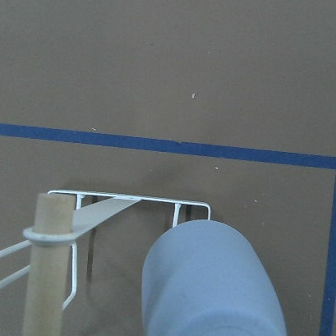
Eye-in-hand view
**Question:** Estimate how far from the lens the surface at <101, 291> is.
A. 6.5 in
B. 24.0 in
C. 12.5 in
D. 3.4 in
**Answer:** C. 12.5 in

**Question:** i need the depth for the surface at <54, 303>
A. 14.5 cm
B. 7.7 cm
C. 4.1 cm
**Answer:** A. 14.5 cm

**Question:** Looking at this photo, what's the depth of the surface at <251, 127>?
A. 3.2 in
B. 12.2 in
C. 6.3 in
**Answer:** B. 12.2 in

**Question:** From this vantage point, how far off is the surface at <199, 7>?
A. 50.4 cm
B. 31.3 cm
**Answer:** B. 31.3 cm

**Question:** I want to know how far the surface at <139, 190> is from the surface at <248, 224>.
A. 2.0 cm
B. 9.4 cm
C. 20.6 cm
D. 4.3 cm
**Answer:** B. 9.4 cm

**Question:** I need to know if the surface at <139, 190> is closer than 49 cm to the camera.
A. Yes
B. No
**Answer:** A. Yes

